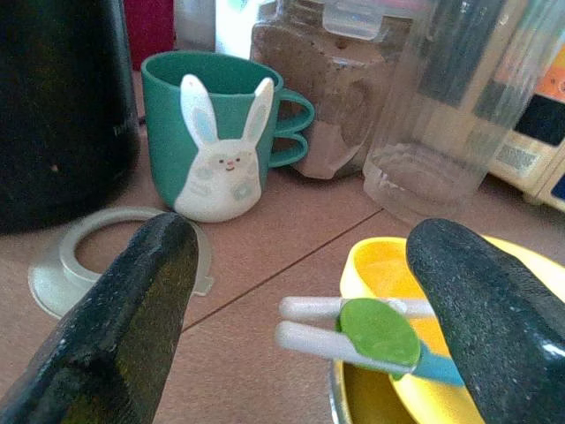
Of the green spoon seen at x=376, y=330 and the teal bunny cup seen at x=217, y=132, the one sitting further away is the teal bunny cup.
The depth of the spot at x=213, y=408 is 15.0 cm.
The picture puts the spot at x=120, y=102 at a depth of 21.8 cm.
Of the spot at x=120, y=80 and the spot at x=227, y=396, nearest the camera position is the spot at x=227, y=396.
